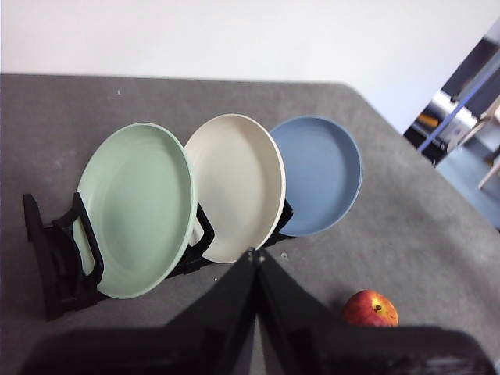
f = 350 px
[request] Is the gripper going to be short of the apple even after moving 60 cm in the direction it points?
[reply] No
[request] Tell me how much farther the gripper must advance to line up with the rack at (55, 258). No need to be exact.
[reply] 25 cm
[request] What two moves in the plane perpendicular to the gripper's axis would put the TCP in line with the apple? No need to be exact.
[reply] Right: 15 cm, down: 25 cm
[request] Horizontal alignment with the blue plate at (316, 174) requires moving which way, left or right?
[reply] Right
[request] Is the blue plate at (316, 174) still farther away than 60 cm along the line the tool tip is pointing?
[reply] No
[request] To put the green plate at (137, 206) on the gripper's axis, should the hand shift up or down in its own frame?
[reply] Down
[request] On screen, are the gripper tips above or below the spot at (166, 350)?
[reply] Above
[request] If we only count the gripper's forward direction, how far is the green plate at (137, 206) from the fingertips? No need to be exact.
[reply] 27 cm
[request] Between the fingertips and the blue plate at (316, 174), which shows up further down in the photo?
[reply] The fingertips
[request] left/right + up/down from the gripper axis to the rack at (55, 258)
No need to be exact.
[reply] Left: 23 cm, down: 15 cm
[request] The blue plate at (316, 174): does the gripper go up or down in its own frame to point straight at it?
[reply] Down
